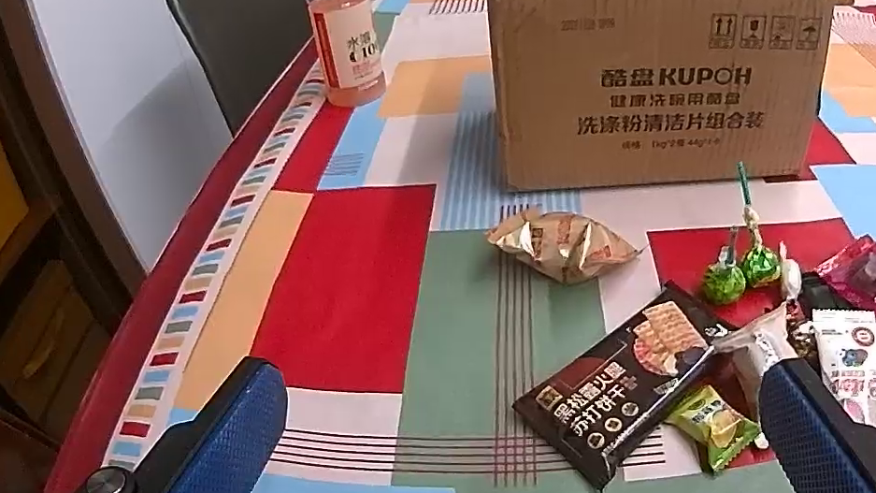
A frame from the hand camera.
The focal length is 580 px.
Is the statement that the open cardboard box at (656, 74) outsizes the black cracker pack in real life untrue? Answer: no
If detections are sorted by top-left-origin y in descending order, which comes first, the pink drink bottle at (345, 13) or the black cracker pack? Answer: the black cracker pack
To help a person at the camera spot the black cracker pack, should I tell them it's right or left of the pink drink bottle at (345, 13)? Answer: right
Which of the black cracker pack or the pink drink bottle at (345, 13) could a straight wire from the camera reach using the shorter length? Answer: the black cracker pack
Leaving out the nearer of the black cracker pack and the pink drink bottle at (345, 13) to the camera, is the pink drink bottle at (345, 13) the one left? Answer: yes
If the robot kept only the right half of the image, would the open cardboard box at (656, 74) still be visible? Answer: yes
